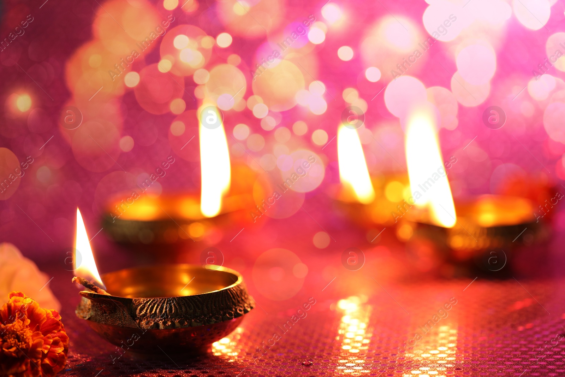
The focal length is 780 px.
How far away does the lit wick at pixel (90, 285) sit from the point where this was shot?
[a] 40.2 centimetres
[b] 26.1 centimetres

[b]

